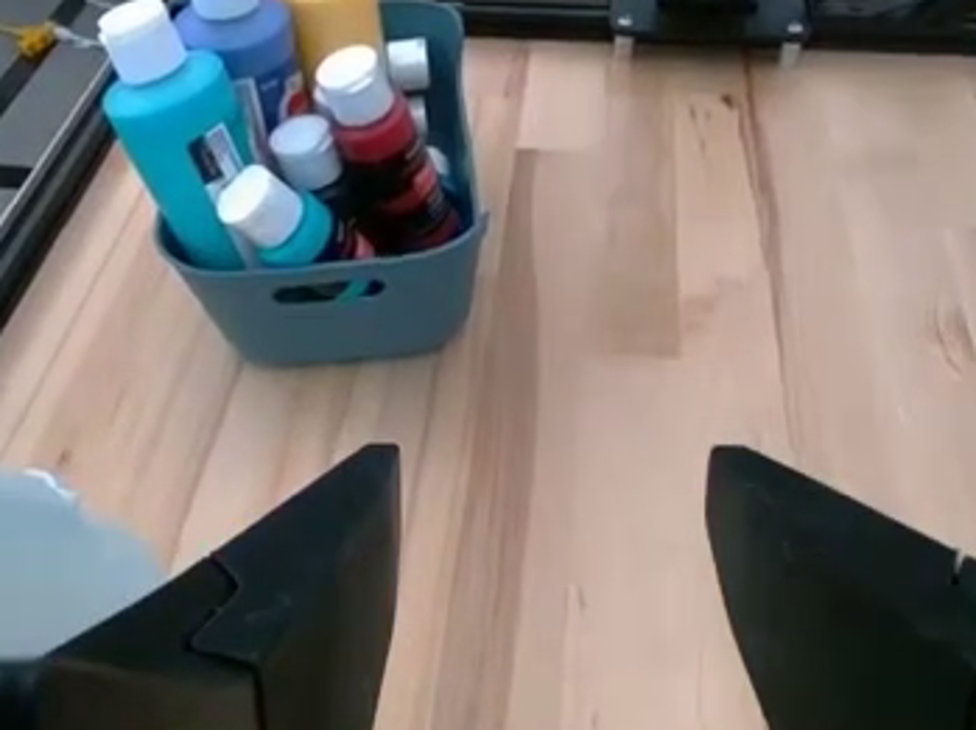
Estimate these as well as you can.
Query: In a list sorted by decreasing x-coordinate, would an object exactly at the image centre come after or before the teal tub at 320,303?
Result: before
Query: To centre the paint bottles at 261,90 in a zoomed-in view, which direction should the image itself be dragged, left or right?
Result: right
